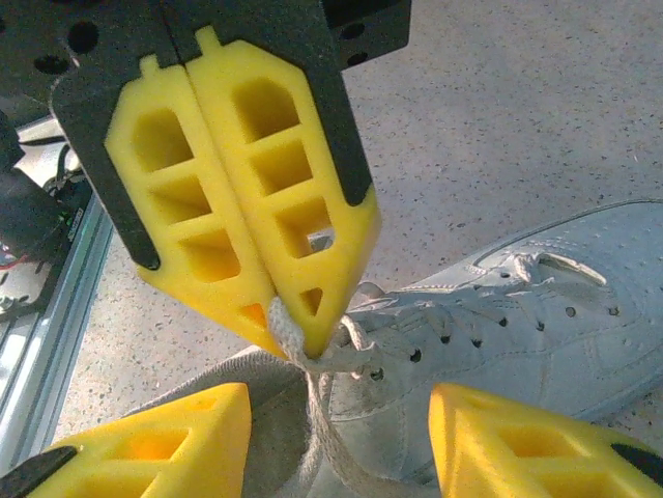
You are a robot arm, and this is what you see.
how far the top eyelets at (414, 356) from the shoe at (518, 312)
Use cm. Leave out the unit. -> 4.5
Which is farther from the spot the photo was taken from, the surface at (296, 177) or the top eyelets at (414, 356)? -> top eyelets at (414, 356)
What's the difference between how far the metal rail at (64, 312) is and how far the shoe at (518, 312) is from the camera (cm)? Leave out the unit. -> 19.4
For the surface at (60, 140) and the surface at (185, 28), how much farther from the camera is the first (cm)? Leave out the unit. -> 48.4
